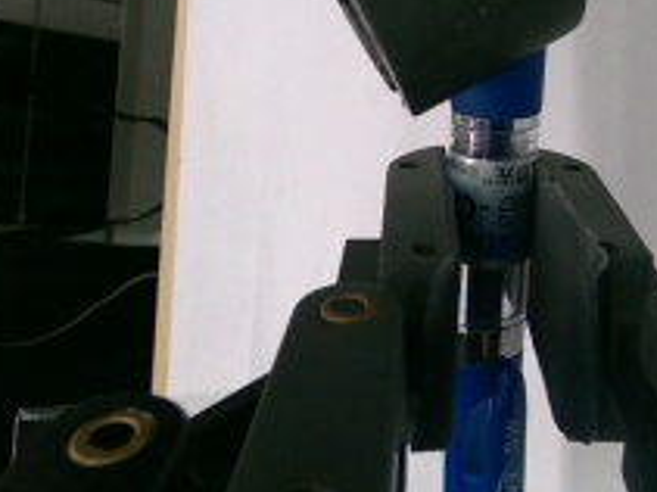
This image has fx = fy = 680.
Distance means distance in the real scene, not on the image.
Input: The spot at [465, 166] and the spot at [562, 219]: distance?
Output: 1.6 cm.
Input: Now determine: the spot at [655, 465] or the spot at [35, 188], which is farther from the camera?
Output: The spot at [35, 188].
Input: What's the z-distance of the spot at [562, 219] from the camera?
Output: 8.7 cm.
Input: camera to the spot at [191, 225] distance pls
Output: 39.6 cm.
